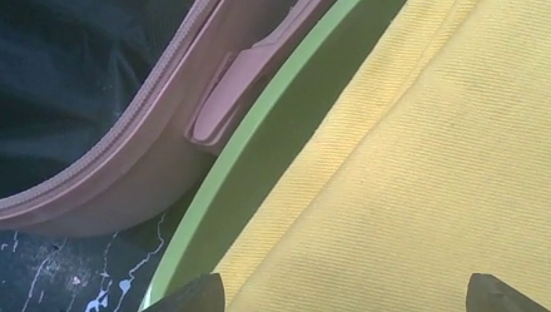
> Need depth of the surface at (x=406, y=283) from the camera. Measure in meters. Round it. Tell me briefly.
The surface at (x=406, y=283) is at a depth of 0.17m.
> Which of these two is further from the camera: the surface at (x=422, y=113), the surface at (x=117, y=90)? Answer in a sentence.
Between the surface at (x=422, y=113) and the surface at (x=117, y=90), the one lying at greater depth is the surface at (x=117, y=90).
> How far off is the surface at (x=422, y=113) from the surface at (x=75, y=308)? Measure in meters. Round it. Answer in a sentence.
The surface at (x=75, y=308) and the surface at (x=422, y=113) sit about 0.25m from each other.
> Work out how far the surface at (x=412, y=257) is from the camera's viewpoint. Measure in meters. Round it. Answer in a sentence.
From where the picture was taken, the surface at (x=412, y=257) is about 0.18m away.
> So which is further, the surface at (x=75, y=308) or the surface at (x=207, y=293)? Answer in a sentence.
Measured from the camera, the farther of the surface at (x=75, y=308) and the surface at (x=207, y=293) is the surface at (x=75, y=308).
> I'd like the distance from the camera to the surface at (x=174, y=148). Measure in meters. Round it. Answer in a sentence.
In camera coordinates, the surface at (x=174, y=148) has a depth of 0.25m.
